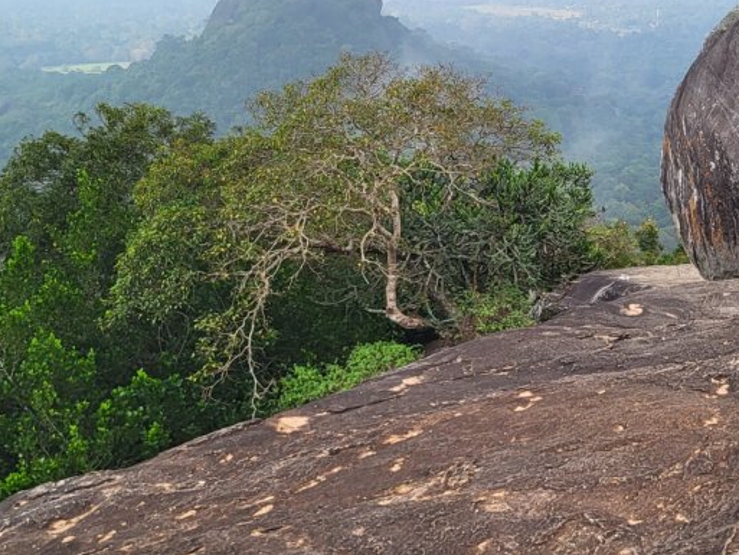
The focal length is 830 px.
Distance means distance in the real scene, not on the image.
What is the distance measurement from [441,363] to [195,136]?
19.5 m

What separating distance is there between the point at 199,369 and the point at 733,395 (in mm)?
12357

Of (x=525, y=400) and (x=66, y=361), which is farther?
(x=66, y=361)

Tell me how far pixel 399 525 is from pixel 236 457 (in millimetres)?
2607

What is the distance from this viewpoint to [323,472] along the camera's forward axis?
7772 mm

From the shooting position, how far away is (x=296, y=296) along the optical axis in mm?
18958

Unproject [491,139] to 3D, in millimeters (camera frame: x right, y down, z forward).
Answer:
(2539, -2847, 16829)

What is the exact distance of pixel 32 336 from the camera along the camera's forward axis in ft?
55.9

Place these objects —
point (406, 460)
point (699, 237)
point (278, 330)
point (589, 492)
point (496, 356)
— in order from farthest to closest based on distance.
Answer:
1. point (278, 330)
2. point (699, 237)
3. point (496, 356)
4. point (406, 460)
5. point (589, 492)

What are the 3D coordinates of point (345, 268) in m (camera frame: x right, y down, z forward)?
(-0.45, -0.21, 20.00)

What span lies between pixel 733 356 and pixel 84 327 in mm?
14234

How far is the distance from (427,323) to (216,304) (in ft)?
14.6

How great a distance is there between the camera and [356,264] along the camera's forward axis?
60.8 feet

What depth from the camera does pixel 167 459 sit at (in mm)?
9089

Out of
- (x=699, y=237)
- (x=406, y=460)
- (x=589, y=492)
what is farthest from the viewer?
(x=699, y=237)

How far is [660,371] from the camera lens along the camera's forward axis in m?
7.98

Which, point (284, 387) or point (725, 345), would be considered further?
point (284, 387)

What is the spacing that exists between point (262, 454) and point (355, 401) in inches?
47.0

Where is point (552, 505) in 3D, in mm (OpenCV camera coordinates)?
(1389, 1725, 6167)

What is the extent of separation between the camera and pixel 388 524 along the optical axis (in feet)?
21.5

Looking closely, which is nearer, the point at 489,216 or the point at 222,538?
the point at 222,538

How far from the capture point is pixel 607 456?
21.6ft

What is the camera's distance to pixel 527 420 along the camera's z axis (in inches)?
299
